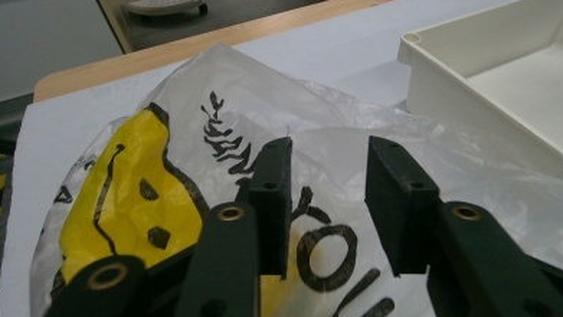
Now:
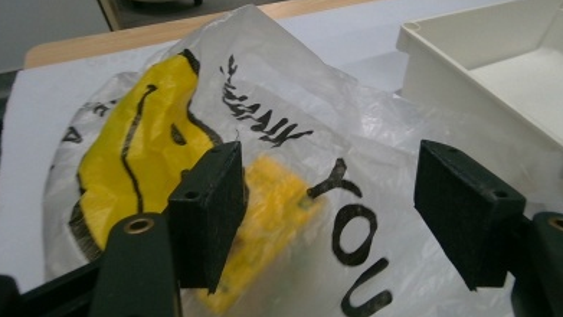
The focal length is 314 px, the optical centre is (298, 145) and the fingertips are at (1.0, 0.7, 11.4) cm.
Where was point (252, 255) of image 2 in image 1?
out of view
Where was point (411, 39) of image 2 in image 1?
[411, 51]
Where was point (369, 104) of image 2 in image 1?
[369, 123]
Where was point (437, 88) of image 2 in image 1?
[440, 101]
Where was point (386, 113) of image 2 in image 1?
[390, 128]
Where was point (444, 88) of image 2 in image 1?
[447, 101]
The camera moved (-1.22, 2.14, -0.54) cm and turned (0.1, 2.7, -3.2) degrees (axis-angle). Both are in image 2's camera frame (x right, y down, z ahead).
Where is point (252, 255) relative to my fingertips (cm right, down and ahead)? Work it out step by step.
In image 1: out of view, so can't triangulate
Depth by eye: about 11.7 cm
Right of the camera = (x - centre x) * depth / focal length = (252 - 298) * 11.7 / 314 = -1.7 cm
Down from the camera = (y - centre y) * depth / focal length = (255 - 145) * 11.7 / 314 = 4.1 cm
From the fingertips = (right, down, depth) - fingertips = (-1.7, 4.1, 11.7) - (1.0, 0.7, 11.4) = (-2.7, 3.4, 0.3) cm
Is that point where the fingertips would close? no
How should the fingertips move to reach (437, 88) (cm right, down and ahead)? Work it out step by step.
In image 1: (440, 101)
Lens distortion: small
Without the rotation = (440, 101) rotated by (-0.1, -2.7, 3.2) degrees = (425, 110)
Shift in y = 110 - 88 = 22 px
Pixels from centre = 110 - 145 = -35 px
Depth = (focal length * move down - pixels from centre * move ahead) / shift = (314 * 2.14 - (-35) * (-0.54)) / 22 = (671.96 - 18.9) / 22 = 653.06 / 22 = 29.7 cm
Right of the camera = (x - centre x) * depth / focal length = (437 - 298) * 29.7 / 314 = 13.1 cm
Down from the camera = (y - centre y) * depth / focal length = (88 - 145) * 29.7 / 314 = -5.4 cm
From the fingertips = (right, down, depth) - fingertips = (13.1, -5.4, 29.7) - (1.0, 0.7, 11.4) = (12.1, -6.1, 18.3) cm
Is that point where the fingertips would close? no
